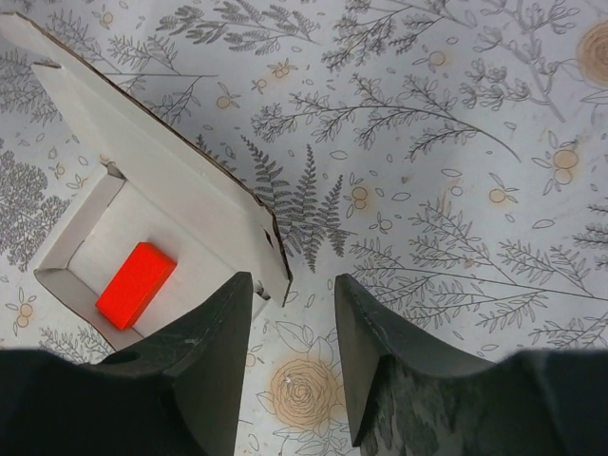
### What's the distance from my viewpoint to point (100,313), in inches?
Around 10.0 in

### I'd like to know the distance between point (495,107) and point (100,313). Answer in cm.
Around 27.1 cm

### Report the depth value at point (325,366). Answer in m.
Around 0.246 m

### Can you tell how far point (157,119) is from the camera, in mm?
Around 144 mm

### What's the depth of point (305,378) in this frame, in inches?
Around 9.7 in

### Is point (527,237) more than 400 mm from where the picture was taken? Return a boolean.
False

